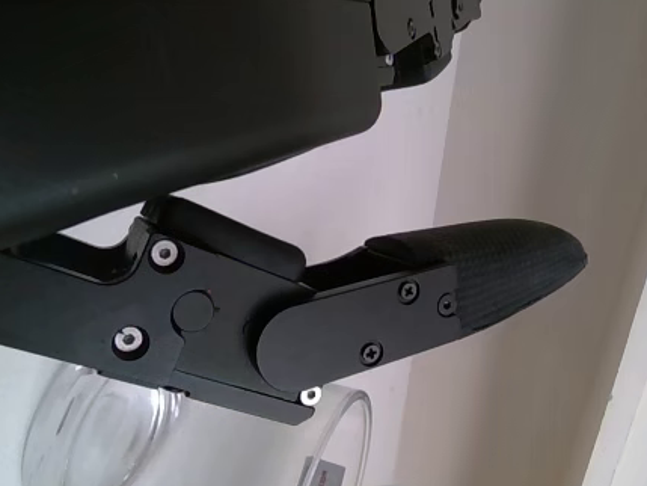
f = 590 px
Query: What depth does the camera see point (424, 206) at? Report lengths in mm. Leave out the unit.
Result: 526
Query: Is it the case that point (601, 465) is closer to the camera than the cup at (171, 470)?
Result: no
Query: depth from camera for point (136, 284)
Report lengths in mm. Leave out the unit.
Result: 78
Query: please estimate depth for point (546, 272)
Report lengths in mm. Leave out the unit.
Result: 104
